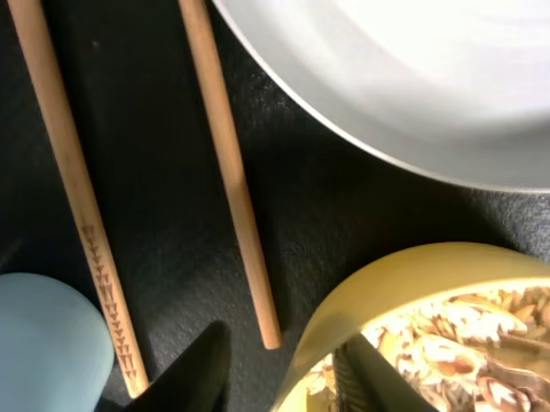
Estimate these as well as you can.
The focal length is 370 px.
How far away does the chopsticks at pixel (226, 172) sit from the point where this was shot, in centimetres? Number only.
11.5
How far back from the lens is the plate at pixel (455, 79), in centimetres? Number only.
10.3
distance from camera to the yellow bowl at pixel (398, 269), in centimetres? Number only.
10.4
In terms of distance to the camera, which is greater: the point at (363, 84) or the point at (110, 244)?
point at (110, 244)
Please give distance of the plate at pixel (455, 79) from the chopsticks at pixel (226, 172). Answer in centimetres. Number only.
7.2
